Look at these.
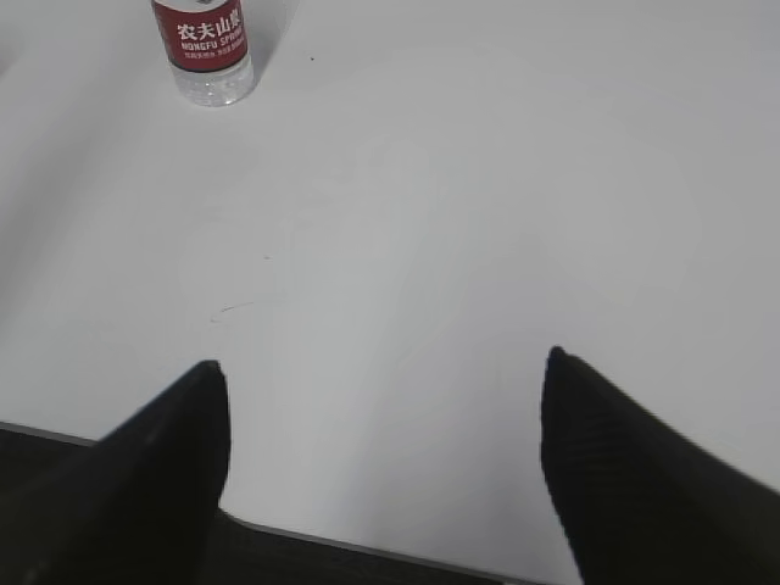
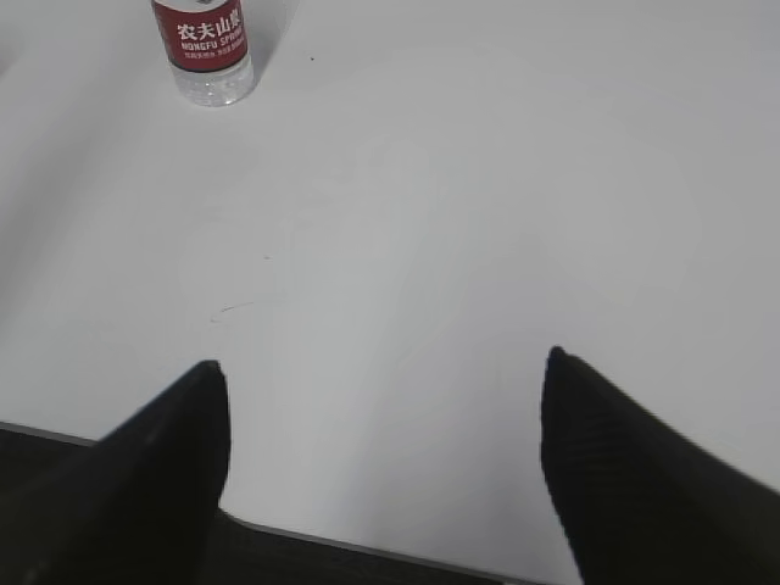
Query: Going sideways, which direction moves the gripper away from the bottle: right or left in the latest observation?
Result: right
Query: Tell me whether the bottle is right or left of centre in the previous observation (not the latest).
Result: left
